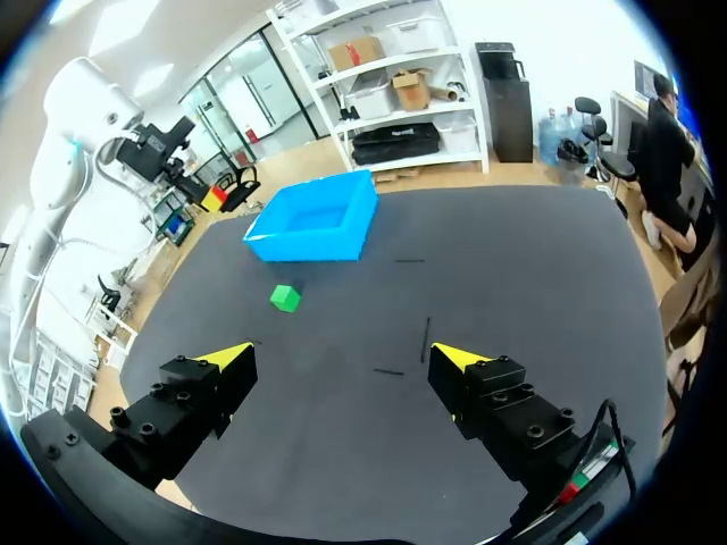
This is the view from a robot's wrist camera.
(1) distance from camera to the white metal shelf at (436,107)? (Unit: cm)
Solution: 125.6 cm.
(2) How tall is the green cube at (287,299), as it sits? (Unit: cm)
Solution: 2.7 cm.
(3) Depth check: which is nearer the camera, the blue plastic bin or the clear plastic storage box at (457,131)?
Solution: The blue plastic bin.
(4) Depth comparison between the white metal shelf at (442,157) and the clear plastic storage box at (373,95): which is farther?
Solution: The white metal shelf.
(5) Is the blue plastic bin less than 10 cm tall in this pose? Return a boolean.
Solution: True
